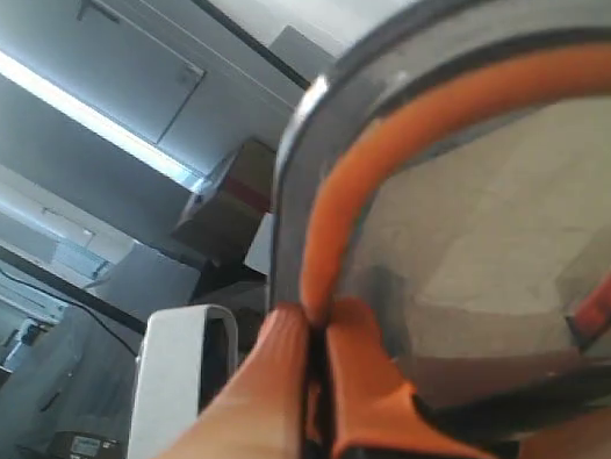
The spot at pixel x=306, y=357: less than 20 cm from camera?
Yes.
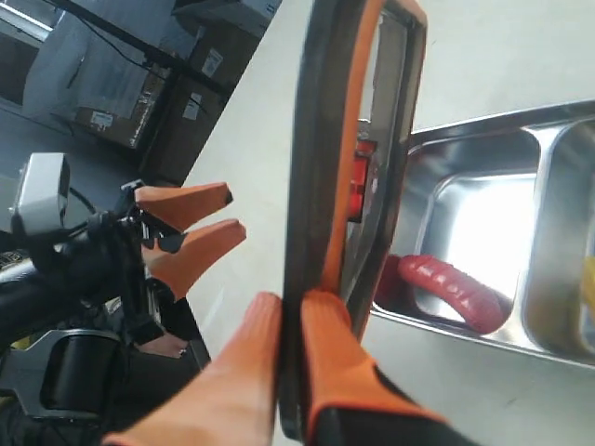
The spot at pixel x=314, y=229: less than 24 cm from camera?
Yes.
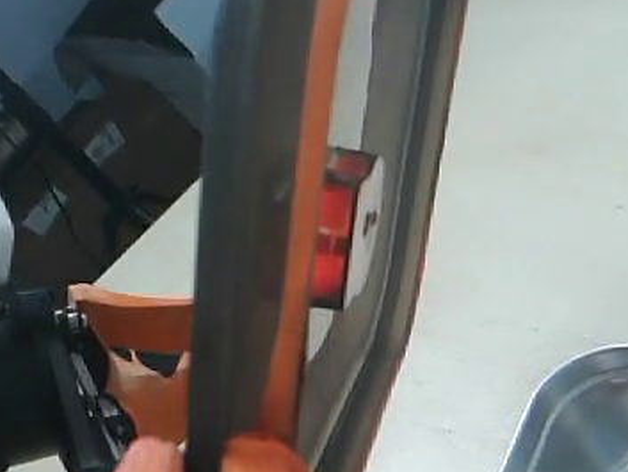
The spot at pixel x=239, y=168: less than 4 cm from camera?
No.
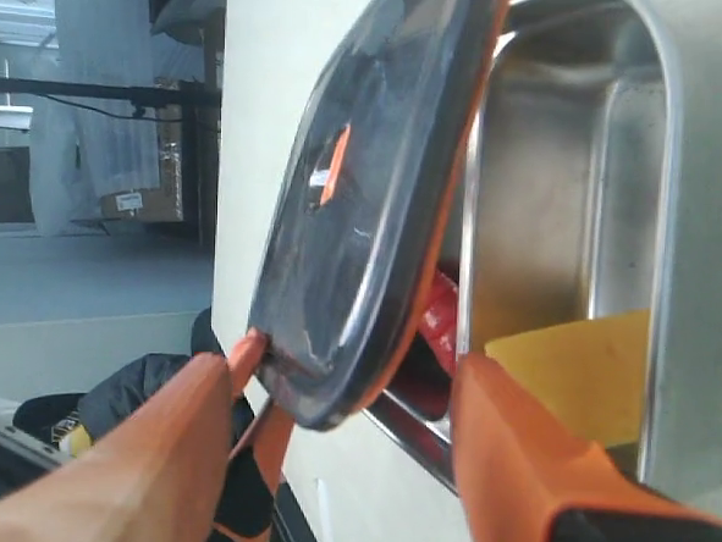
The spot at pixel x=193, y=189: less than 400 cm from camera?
Yes.
